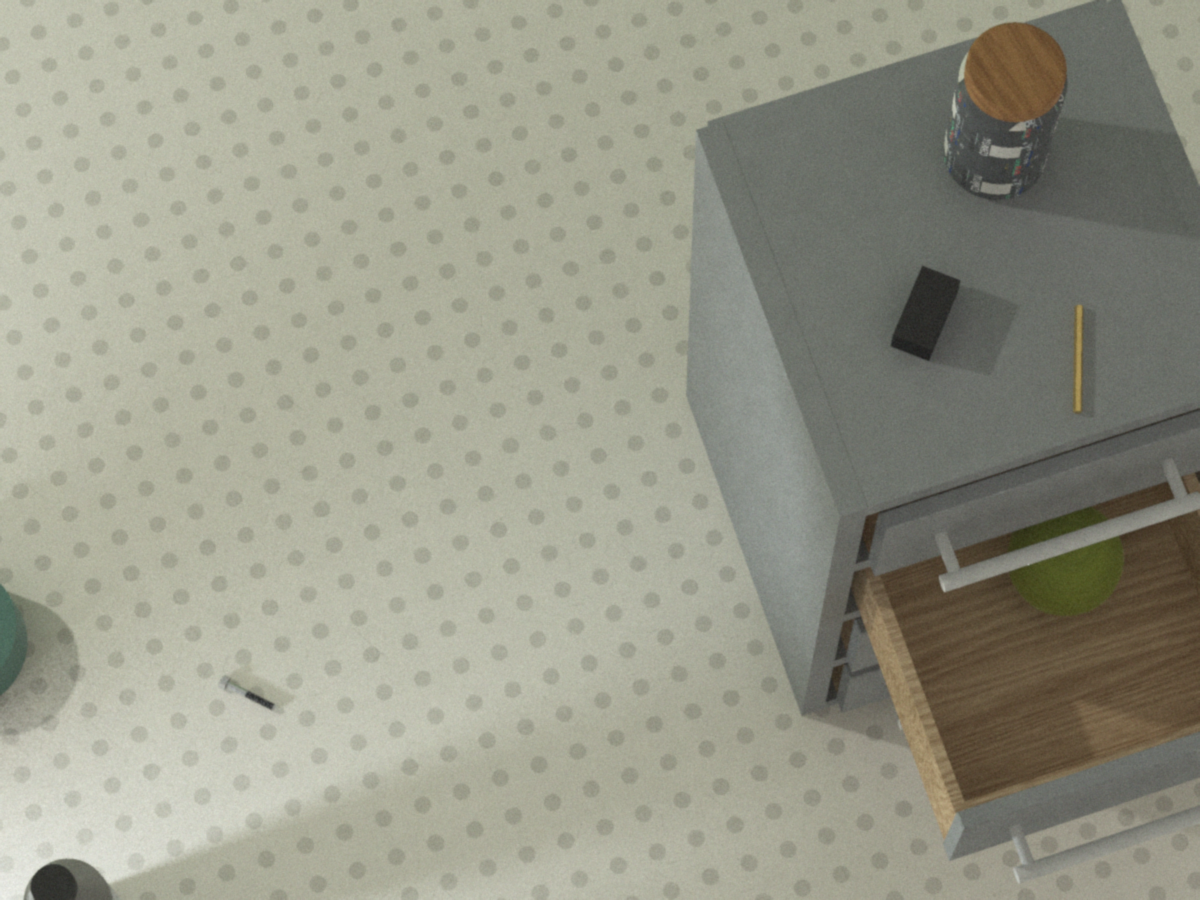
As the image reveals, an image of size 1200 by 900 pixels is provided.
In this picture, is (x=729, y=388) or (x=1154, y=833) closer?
(x=1154, y=833)

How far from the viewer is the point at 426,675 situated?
248.8cm

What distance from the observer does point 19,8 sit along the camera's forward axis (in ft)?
8.733

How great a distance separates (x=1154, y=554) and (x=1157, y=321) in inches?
10.03

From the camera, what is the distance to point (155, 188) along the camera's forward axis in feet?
8.571

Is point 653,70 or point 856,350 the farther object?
point 653,70

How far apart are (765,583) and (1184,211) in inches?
20.29

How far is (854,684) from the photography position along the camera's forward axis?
2378 mm

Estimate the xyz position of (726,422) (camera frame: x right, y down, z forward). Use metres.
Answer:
(0.090, -0.020, 2.369)

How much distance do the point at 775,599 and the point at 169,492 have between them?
47.6cm

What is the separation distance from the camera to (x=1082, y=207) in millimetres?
2054

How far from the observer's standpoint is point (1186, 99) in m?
2.625

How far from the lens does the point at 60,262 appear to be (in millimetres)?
2594

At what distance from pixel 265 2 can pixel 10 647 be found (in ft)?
1.867

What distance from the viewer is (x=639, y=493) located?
253.0 cm

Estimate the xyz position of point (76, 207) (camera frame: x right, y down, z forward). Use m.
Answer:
(-0.409, -0.189, 2.608)

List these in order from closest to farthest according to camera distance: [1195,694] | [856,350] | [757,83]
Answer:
[856,350] < [1195,694] < [757,83]
